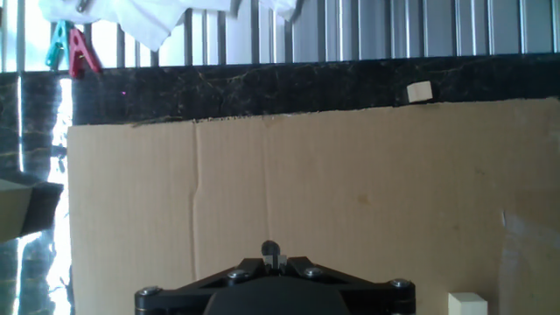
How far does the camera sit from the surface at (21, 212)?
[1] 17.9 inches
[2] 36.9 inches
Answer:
[1]
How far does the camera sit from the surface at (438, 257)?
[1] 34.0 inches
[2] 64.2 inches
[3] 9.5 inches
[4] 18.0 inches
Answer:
[4]
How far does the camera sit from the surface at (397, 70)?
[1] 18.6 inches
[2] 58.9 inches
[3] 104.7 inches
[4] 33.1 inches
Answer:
[1]
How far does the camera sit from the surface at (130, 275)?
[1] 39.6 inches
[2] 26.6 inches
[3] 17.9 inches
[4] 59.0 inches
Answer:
[3]
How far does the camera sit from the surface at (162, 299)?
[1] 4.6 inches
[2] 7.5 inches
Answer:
[1]
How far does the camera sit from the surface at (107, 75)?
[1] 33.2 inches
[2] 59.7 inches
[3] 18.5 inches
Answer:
[3]
